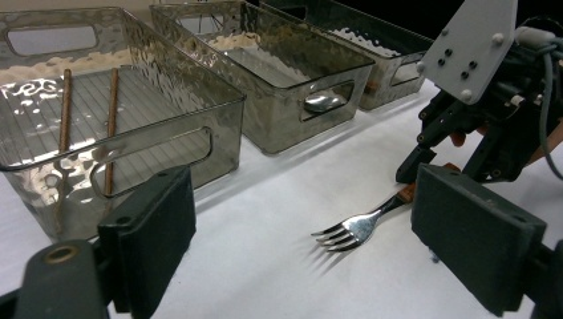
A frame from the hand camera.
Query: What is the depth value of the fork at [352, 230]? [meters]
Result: 0.234 m.
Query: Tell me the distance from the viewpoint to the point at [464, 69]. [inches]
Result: It's 7.6 in away.
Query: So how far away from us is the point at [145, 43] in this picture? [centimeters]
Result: The camera is 33.3 cm from the point at [145, 43].
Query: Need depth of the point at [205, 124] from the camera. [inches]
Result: Its depth is about 8.2 in.
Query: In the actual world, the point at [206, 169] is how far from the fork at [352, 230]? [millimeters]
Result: Best guess: 130 mm.
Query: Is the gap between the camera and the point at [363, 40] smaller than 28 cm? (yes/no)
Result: no
